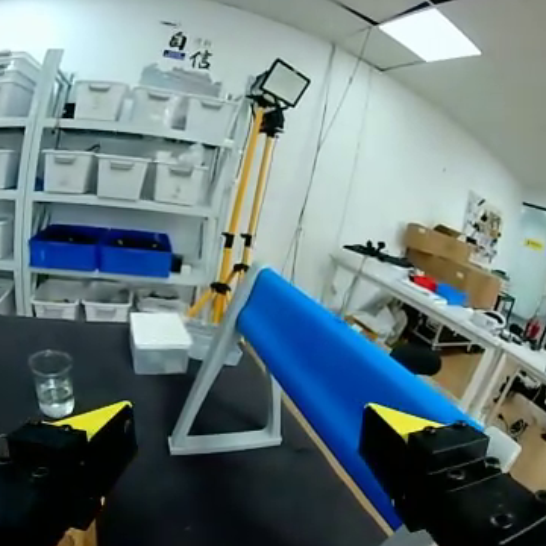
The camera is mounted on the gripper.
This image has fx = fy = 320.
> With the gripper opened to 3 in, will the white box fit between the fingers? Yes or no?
no
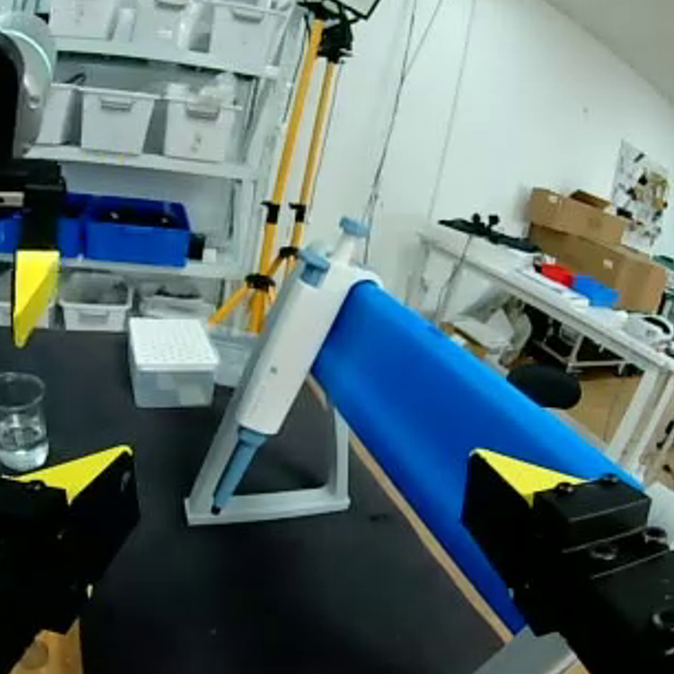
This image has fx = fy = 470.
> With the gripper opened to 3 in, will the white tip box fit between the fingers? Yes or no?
no
